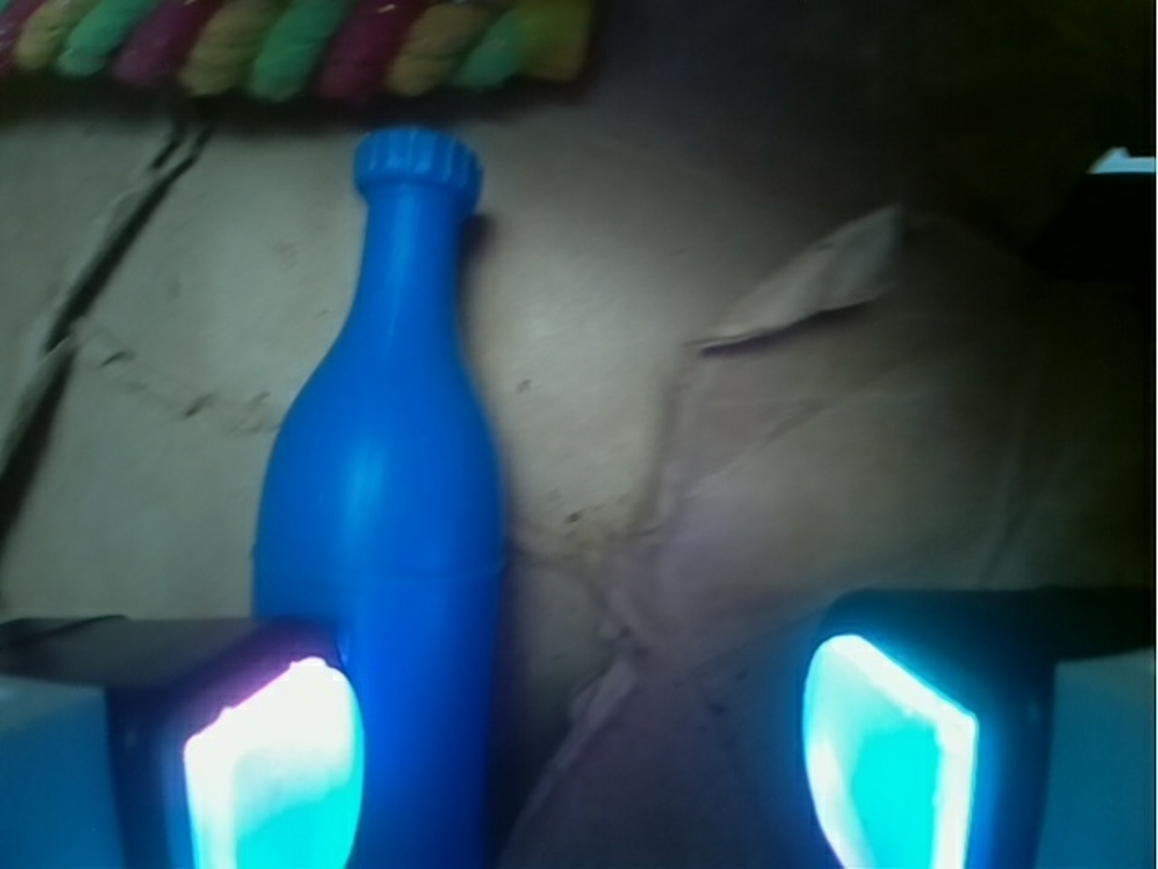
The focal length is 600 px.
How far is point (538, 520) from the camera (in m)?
0.10
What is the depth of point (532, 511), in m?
0.10
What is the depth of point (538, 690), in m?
0.09
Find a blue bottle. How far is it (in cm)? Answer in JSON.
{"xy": [380, 544], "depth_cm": 7.7}
